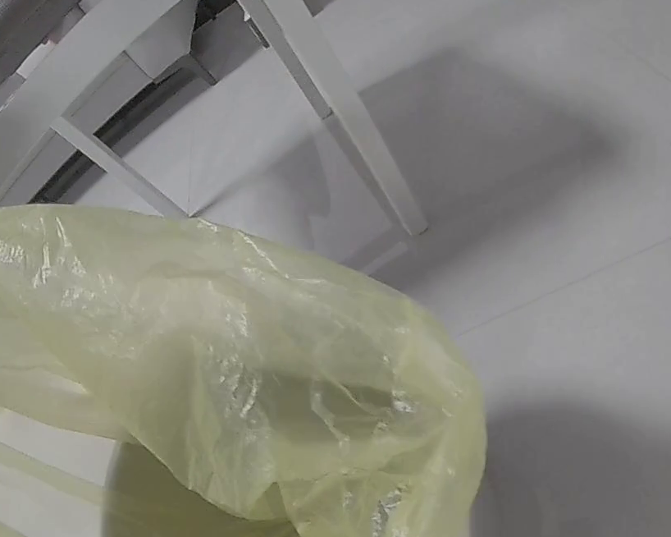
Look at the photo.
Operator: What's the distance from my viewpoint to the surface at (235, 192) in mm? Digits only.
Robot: 801
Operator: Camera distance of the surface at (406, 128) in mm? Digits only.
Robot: 657
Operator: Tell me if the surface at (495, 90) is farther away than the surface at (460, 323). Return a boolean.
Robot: true
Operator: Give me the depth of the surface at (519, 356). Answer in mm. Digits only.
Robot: 381
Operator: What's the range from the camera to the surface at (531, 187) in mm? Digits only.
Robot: 485
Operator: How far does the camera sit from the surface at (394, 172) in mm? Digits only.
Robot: 460
